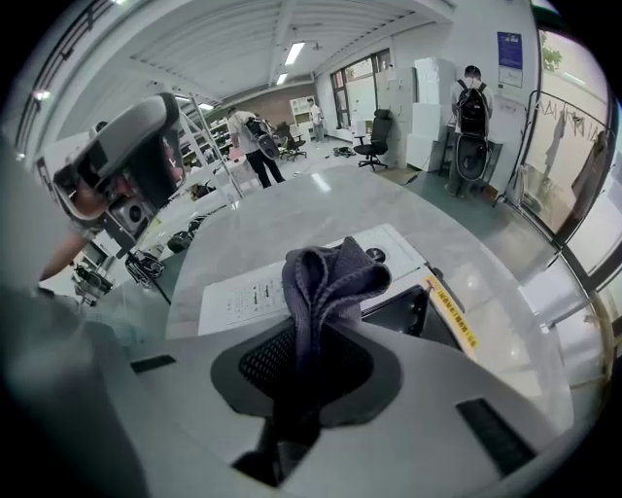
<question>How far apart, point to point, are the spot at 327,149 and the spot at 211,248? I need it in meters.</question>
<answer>4.799 meters or so.</answer>
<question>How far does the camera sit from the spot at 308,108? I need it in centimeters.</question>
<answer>Looks like 418.2 centimeters.</answer>
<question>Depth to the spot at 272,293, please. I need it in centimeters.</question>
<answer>Approximately 13.9 centimeters.</answer>
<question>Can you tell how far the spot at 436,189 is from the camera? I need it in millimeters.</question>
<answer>I'd say 1441 millimeters.</answer>
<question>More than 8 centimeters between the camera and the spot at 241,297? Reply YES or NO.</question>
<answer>YES</answer>
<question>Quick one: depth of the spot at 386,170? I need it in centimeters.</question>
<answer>The camera is 226.7 centimeters from the spot at 386,170.</answer>
